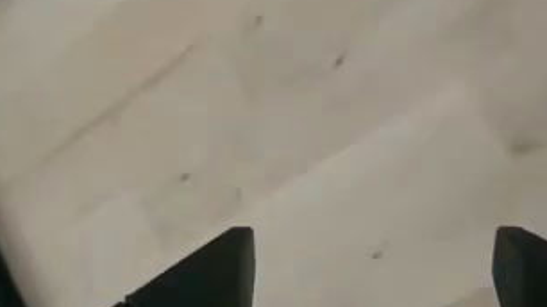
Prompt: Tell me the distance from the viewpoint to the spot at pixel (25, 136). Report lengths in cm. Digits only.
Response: 38.1

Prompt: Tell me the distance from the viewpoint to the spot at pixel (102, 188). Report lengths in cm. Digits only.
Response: 35.9

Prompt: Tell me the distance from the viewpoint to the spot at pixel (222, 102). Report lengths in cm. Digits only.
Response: 32.3

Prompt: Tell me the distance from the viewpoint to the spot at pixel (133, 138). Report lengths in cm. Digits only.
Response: 34.9

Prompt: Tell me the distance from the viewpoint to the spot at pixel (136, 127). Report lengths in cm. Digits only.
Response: 34.7

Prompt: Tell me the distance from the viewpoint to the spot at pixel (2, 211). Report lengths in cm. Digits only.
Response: 39.3

